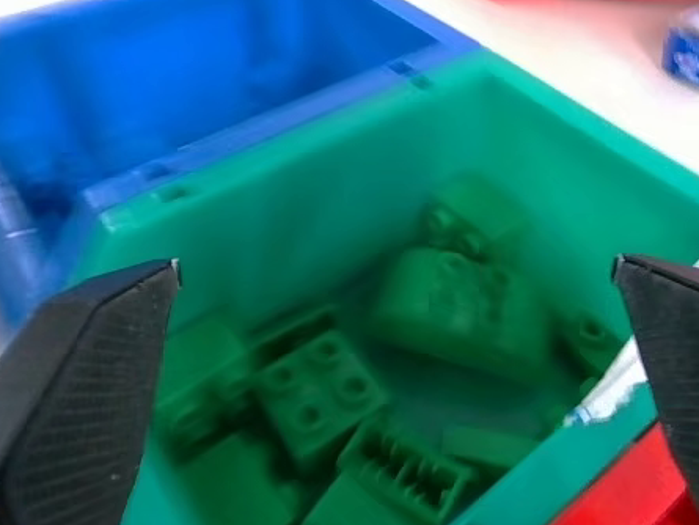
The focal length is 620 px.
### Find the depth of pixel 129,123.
26.5 centimetres

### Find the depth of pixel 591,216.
18.9 centimetres

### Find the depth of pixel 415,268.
21.6 centimetres

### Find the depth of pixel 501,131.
20.8 centimetres

